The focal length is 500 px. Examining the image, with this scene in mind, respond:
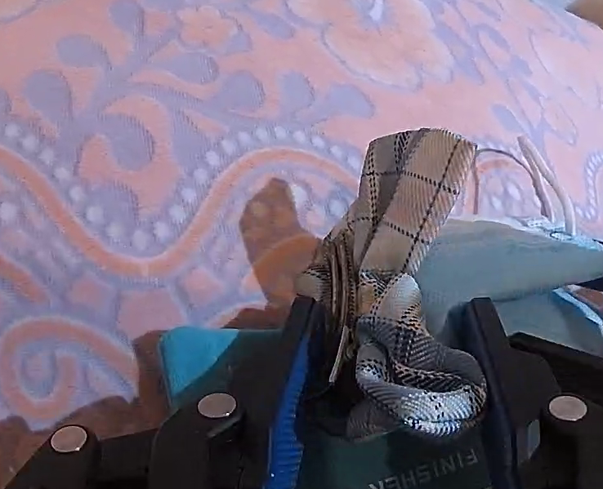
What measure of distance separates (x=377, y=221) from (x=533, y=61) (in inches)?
8.54

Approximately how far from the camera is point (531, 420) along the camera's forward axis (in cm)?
7.2

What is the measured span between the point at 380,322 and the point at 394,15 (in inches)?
7.00

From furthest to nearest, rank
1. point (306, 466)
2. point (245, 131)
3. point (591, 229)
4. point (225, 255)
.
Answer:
point (591, 229) > point (245, 131) > point (225, 255) > point (306, 466)

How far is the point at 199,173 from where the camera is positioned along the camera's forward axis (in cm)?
14.5

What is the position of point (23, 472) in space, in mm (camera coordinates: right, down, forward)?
(-46, 38, 66)

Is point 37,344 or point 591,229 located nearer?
point 37,344

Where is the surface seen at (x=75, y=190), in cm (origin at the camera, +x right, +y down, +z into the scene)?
(-6.2, -1.3, 12.6)

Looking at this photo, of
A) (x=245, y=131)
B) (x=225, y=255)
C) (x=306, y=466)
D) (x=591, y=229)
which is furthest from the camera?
(x=591, y=229)

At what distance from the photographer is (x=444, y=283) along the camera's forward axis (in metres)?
0.13

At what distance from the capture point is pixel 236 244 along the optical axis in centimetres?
13.9

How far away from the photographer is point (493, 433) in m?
0.08

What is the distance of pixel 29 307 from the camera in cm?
10.8

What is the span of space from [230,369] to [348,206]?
0.07m

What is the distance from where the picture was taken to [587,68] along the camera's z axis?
0.980 ft

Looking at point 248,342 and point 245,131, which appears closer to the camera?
point 248,342

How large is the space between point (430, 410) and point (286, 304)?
2.32 inches

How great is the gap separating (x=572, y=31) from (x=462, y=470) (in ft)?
1.15

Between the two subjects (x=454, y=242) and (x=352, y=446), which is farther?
(x=454, y=242)

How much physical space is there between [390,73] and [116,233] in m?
0.14

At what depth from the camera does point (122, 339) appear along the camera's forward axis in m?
0.12

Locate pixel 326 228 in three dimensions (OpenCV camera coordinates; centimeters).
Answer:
(0.8, -0.5, 15.4)

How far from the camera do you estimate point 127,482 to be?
2.86 inches
